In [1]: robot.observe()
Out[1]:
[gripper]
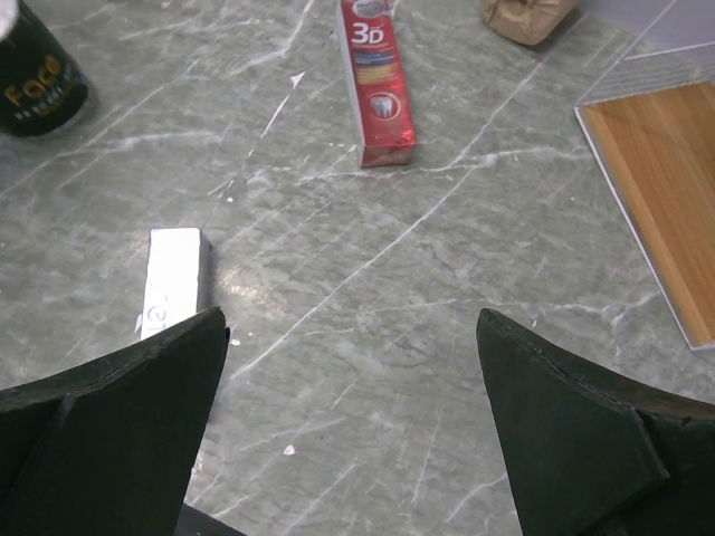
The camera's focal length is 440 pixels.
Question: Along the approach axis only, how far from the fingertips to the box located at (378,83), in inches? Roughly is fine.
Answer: Roughly 14 inches ahead of the tips.

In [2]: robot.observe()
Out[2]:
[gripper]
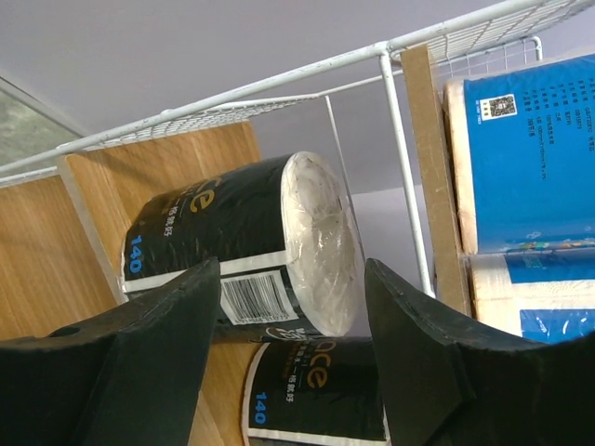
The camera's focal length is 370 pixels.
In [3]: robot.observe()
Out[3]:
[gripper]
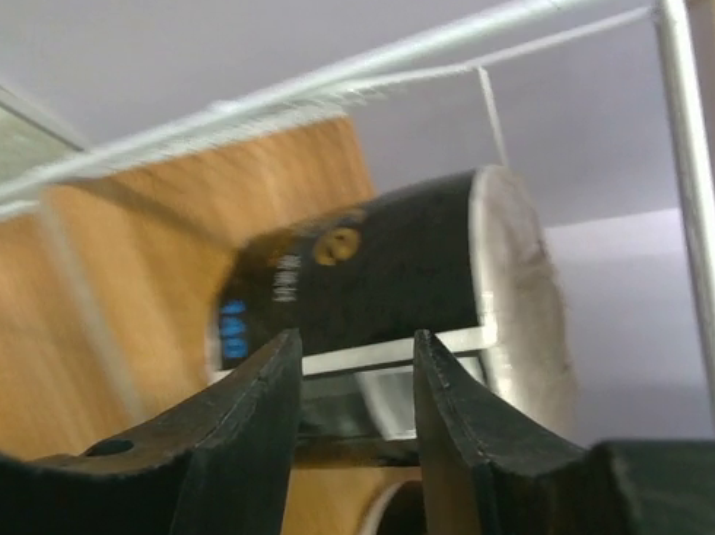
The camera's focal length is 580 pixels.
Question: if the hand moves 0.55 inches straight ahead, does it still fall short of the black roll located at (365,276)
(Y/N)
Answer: Y

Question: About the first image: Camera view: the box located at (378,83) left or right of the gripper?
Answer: Looks like right.

